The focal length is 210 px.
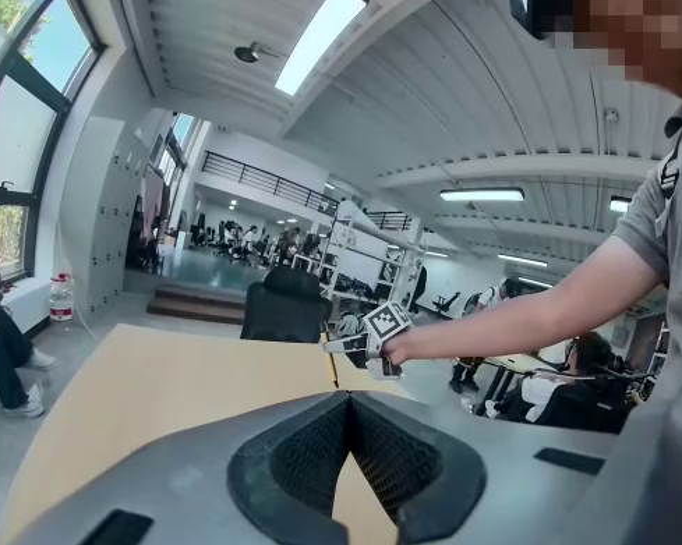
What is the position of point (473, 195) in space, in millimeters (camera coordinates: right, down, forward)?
(1666, -1012, 2398)

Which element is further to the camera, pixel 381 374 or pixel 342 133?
pixel 342 133

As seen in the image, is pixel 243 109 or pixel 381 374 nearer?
pixel 381 374

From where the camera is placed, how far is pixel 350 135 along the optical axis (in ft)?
8.598

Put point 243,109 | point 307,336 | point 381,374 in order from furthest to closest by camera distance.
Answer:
point 243,109 > point 307,336 > point 381,374

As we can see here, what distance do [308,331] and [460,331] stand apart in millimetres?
954

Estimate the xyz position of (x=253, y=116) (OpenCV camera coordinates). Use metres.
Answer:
(-1.137, -2.059, 2.391)

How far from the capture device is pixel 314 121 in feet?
8.171

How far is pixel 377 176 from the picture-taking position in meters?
3.581

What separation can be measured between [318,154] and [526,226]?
3.669 meters

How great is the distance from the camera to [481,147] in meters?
1.945

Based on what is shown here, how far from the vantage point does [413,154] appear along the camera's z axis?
8.560 feet

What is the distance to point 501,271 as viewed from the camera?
12.822 ft

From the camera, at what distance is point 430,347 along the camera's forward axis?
0.388 meters

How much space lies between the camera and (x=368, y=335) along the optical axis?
0.418 metres

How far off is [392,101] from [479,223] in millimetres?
2874

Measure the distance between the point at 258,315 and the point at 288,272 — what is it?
30.1 cm

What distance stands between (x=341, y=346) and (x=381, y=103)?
7.984 ft

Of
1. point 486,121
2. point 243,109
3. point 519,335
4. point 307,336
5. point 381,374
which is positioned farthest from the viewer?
point 243,109

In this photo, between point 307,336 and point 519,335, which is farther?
point 307,336

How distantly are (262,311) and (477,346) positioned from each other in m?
1.080

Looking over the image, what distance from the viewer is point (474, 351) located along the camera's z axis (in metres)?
0.353

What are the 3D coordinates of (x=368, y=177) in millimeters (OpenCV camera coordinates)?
(472, -1650, 3549)
